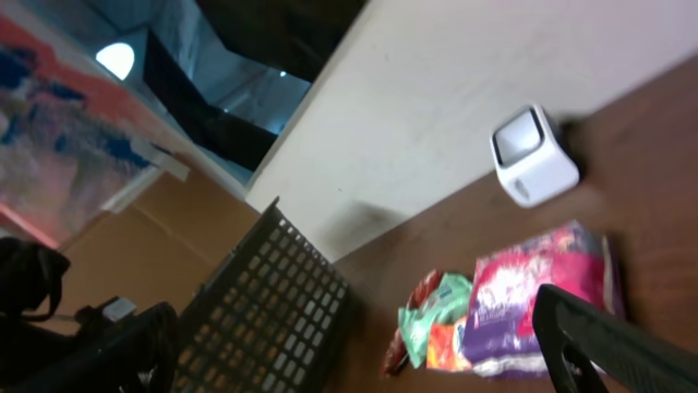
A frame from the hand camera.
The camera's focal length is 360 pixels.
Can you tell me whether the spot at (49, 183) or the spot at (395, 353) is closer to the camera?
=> spot at (395, 353)
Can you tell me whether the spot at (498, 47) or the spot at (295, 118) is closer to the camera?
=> spot at (498, 47)
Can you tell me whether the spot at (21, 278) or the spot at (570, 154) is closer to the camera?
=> spot at (21, 278)
